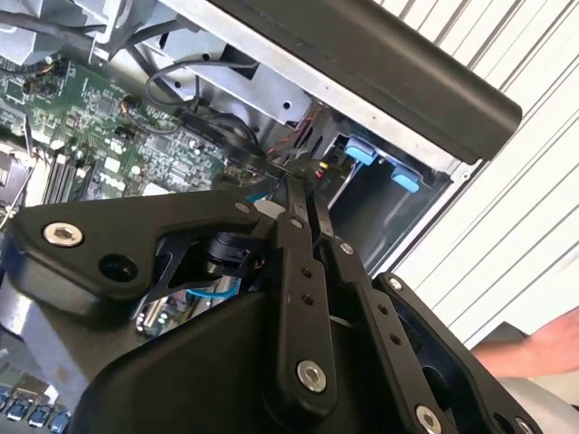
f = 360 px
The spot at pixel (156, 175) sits 0.358 m from the camera.
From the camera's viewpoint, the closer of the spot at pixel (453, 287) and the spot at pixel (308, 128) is the spot at pixel (308, 128).
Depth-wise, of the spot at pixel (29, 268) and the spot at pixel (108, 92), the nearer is the spot at pixel (29, 268).
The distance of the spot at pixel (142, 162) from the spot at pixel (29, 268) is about 0.311 m.
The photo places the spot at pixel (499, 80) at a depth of 0.319 m.
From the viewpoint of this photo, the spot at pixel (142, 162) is 0.352 m away.
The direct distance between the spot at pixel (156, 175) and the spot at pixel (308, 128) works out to 0.180 m.
